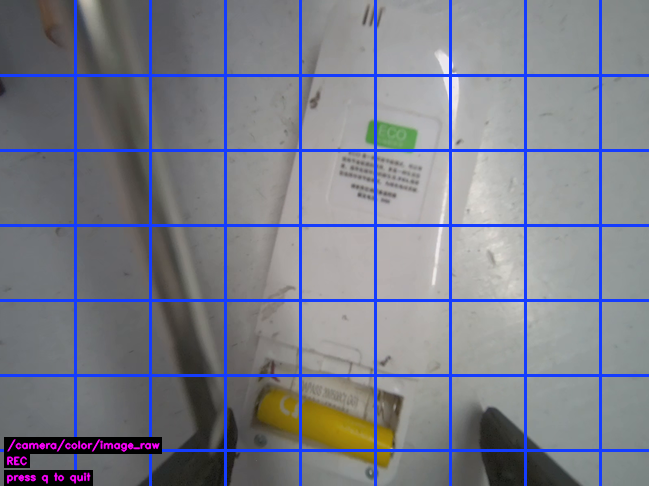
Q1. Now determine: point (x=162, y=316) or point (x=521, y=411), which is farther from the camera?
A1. point (x=162, y=316)

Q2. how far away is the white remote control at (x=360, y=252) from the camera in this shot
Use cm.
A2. 8.7 centimeters

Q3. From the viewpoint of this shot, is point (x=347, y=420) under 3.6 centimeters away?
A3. no

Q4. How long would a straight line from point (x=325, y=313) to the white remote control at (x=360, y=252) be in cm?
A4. 2.2 centimeters

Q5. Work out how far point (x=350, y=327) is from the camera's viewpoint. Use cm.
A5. 8.5 centimeters

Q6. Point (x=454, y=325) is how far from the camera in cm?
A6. 8.9 centimeters

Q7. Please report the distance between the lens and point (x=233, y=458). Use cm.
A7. 8.4 centimeters

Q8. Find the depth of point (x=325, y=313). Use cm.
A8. 8.7 centimeters

